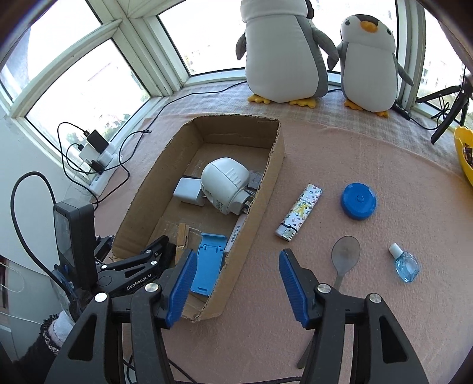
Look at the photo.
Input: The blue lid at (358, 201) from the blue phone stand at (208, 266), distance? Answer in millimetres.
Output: Estimated: 203 millimetres.
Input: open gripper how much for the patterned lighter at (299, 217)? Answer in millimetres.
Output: Around 23 millimetres across.
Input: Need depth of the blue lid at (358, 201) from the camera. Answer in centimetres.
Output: Around 19.2 centimetres.
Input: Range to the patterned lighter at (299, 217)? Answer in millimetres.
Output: Close to 211 millimetres.
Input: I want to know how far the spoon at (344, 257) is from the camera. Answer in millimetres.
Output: Around 175 millimetres.
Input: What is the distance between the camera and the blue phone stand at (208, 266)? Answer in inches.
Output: The camera is 8.4 inches from the blue phone stand at (208, 266).
